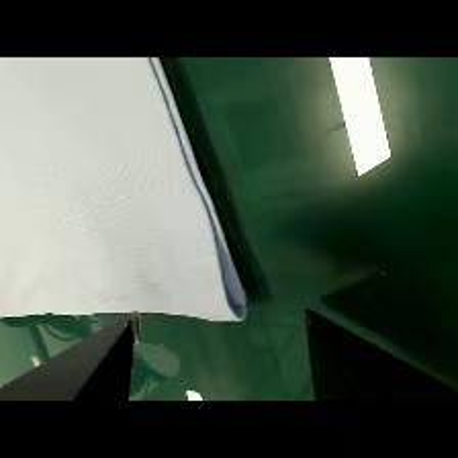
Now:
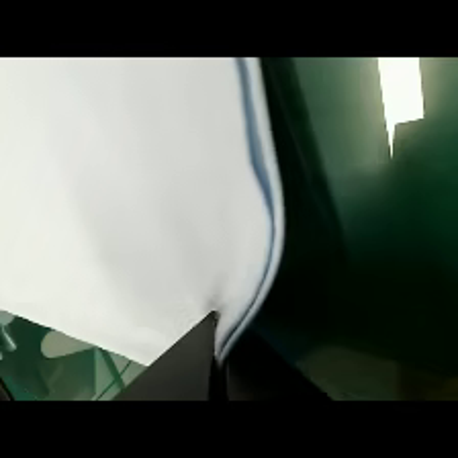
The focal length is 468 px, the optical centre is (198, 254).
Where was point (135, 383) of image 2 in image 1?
on the gripper
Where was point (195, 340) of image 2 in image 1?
on the gripper
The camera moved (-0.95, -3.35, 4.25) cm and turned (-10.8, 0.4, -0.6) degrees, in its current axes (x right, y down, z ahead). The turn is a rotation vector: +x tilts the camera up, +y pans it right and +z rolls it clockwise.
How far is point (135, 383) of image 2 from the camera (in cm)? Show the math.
Match in image 1: it moves with the camera, so can't triangulate
Estimated depth ~ 11.0 cm
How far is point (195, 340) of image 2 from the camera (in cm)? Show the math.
Match in image 1: it moves with the camera, so can't triangulate
Estimated depth ~ 13.9 cm
